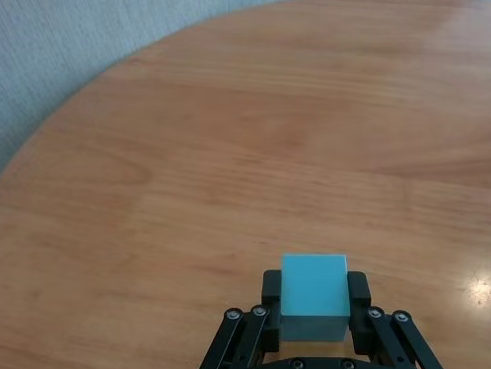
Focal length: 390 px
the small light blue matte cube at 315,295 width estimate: 0.029m
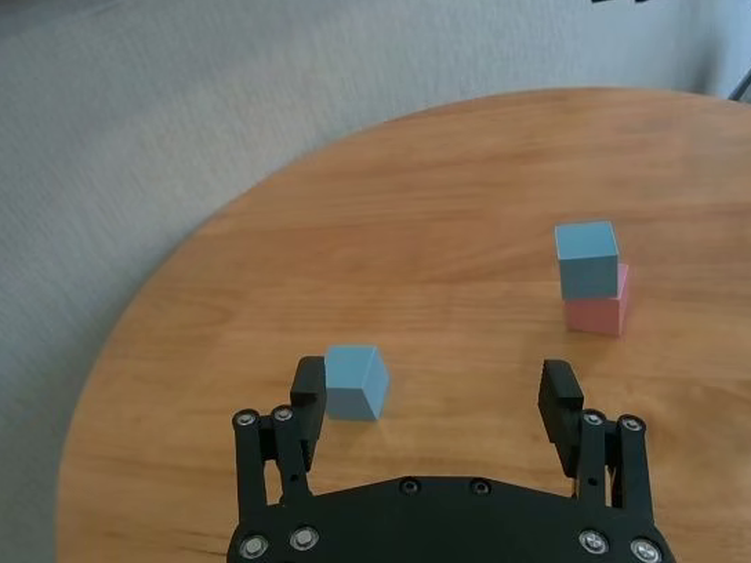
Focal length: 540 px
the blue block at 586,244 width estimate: 0.030m
